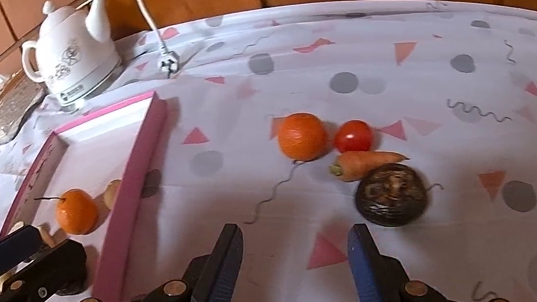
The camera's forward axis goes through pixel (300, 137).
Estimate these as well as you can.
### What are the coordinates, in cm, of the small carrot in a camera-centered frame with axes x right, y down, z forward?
3.9, 1.0, 20.5

